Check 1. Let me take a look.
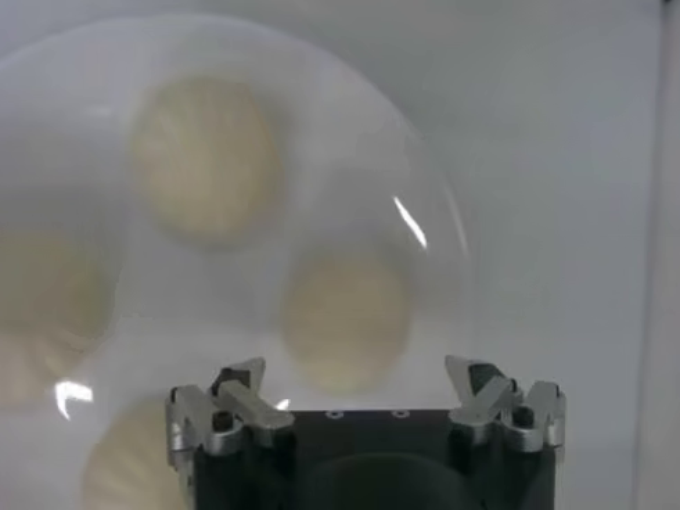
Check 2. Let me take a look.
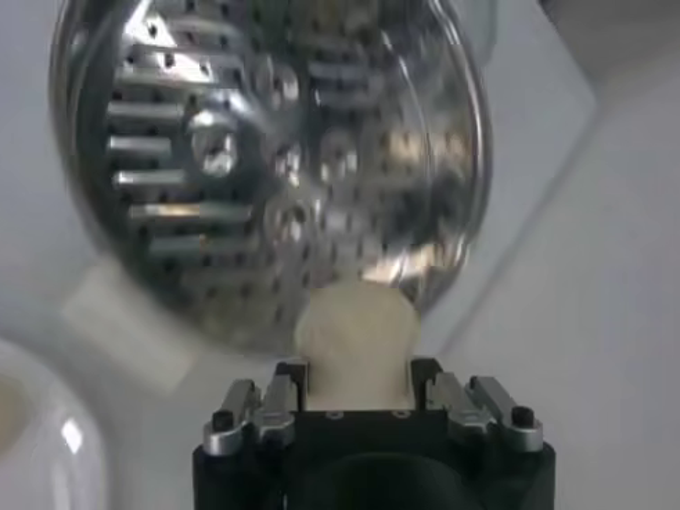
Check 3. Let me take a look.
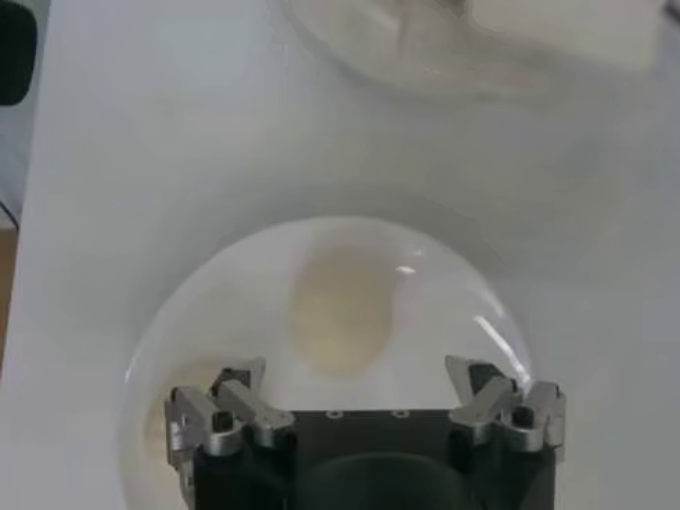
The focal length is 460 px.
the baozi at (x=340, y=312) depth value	34.0 centimeters.
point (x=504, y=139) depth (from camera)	36.3 centimeters.
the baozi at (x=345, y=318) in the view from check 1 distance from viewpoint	27.8 centimeters.
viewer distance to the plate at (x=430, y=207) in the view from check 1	28.0 centimeters.
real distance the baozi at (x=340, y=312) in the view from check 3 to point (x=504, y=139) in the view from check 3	18.8 centimeters.
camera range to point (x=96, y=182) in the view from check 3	31.7 centimeters.
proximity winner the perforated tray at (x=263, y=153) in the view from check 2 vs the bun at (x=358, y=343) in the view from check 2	The bun.
